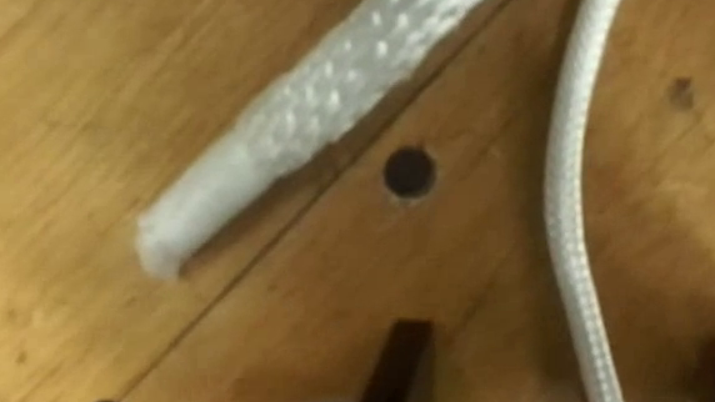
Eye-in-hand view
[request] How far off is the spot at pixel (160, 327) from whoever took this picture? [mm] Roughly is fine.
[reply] 166 millimeters
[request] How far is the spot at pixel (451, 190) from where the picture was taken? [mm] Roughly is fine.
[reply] 162 millimeters
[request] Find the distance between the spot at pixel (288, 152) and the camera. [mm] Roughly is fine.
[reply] 154 millimeters
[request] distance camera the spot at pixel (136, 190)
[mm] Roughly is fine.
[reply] 163 millimeters
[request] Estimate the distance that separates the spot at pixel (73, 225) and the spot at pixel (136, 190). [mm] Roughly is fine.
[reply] 13 millimeters
